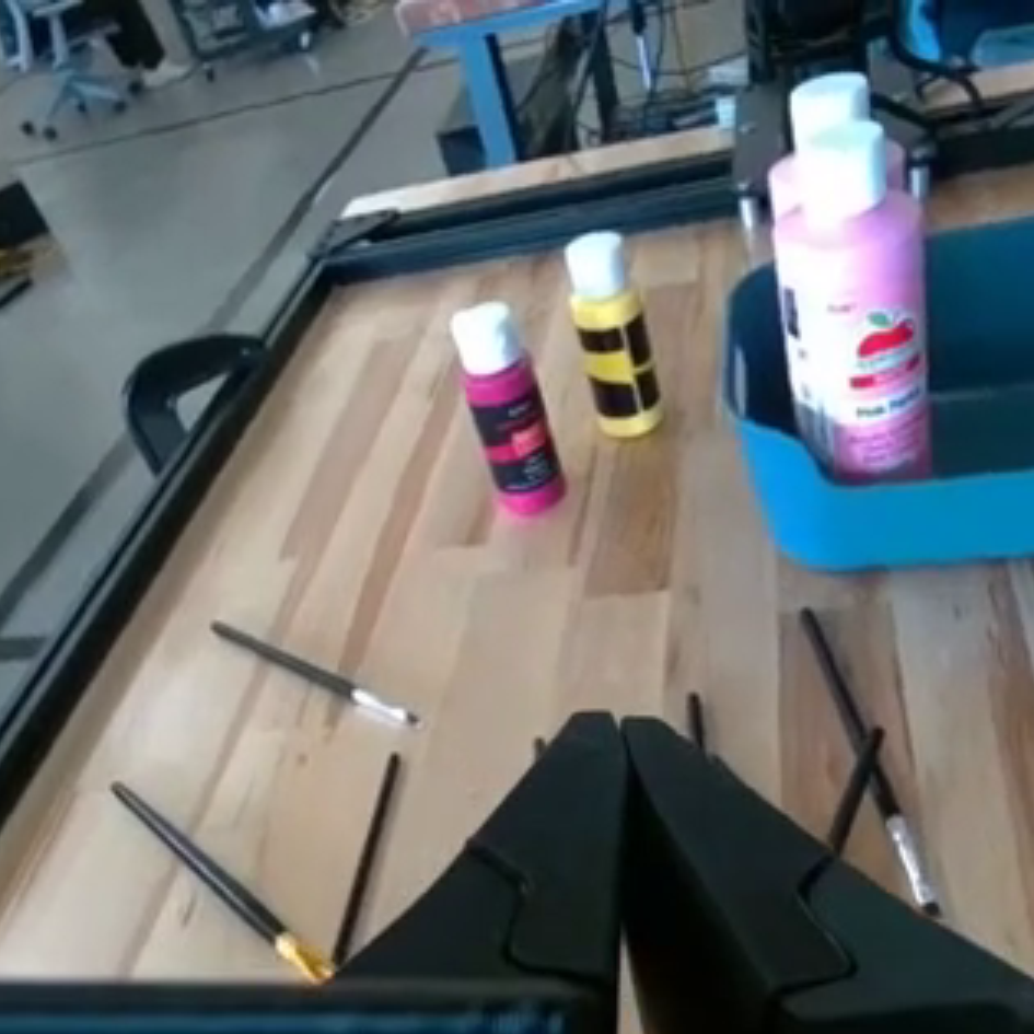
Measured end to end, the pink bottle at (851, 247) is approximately 12.5 cm.
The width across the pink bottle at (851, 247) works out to 4.6 cm.
